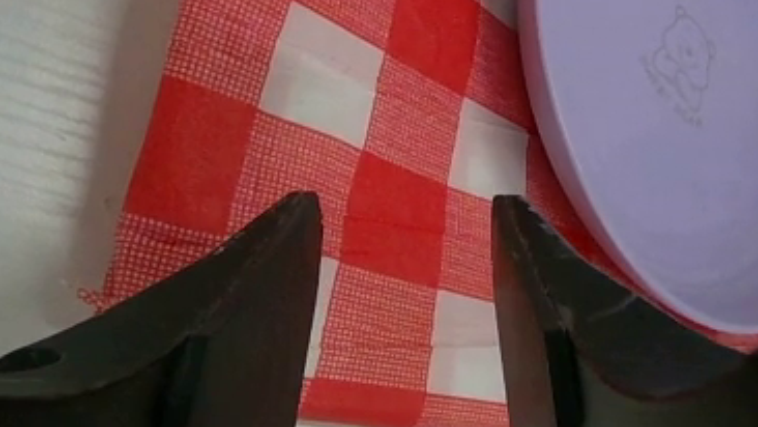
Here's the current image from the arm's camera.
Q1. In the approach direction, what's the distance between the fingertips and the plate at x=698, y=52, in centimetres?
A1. 13.5

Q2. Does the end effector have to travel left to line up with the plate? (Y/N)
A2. N

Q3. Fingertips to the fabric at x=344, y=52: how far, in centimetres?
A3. 6.1

